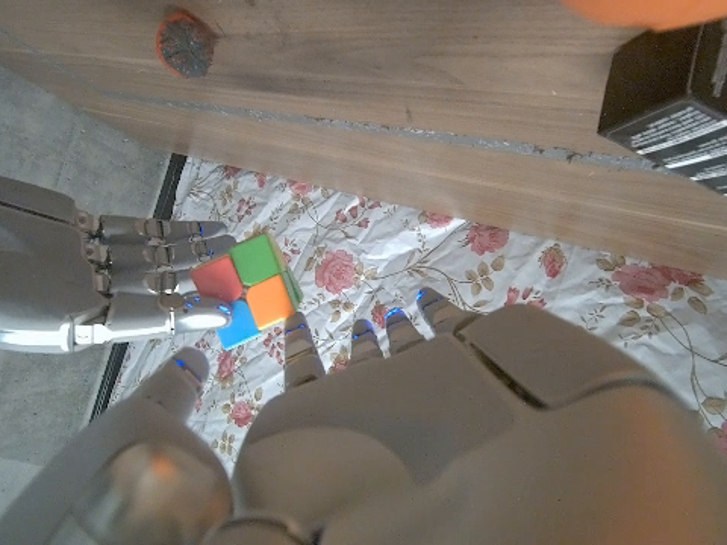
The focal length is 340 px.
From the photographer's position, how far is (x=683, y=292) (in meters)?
0.456

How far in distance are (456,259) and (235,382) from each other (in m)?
0.488

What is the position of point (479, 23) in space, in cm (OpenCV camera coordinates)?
(6.3, -12.6, 19.4)

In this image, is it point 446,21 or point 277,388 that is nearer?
point 446,21

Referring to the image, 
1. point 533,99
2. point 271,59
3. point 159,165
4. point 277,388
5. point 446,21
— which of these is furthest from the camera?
point 159,165

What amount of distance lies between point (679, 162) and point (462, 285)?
1.226 feet

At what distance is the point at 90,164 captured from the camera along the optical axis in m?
0.731

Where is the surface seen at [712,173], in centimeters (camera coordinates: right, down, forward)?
(17.4, -4.5, 18.0)

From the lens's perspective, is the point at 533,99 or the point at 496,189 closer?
the point at 533,99

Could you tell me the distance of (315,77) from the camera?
11.59 inches

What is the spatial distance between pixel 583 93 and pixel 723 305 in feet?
1.333

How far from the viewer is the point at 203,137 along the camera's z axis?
59.2 cm

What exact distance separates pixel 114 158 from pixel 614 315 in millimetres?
1015

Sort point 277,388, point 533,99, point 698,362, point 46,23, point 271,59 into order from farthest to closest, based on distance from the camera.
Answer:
1. point 277,388
2. point 698,362
3. point 46,23
4. point 271,59
5. point 533,99

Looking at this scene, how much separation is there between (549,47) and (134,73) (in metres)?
0.463

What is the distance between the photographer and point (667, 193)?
299mm

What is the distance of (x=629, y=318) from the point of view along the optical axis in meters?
0.464

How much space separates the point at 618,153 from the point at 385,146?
0.211 m

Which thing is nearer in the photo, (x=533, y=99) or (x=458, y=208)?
(x=533, y=99)

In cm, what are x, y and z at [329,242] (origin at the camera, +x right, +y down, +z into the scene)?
(-6.7, -5.2, 65.0)

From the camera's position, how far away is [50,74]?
53.3 centimetres

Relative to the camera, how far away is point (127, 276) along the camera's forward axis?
9.01 inches

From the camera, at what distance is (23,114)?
616mm
